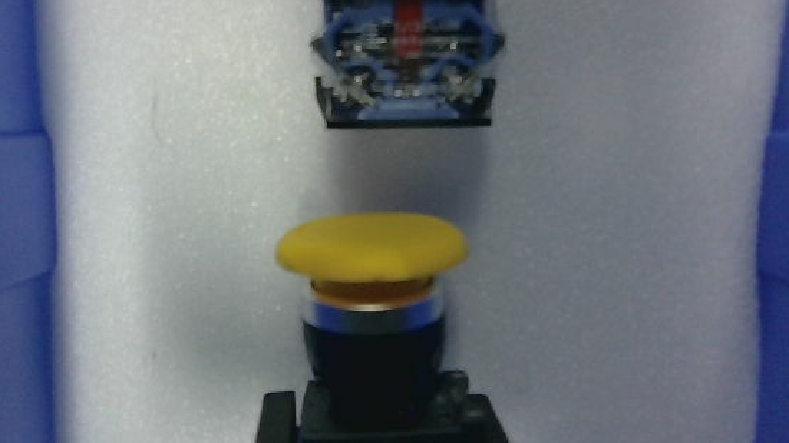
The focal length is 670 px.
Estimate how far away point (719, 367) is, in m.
0.161
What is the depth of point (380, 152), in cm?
15.8
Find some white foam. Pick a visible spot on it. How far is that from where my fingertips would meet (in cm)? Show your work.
Where the fingertips would meet: pixel (385, 431), depth ~ 16.0 cm
White foam: pixel (606, 197), depth ~ 15.8 cm
Ahead = object depth - fingertip depth = 15.8 - 16.0 = -0.2 cm
Right of the fingertips ~ 5.2 cm
Down from the fingertips ~ -5.7 cm
Straight-line distance = sqrt(ahead**2 + right**2 + down**2) = sqrt((-0.2)**2 + 5.2**2 + (-5.7)**2) = 7.7 cm
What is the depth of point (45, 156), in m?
0.156
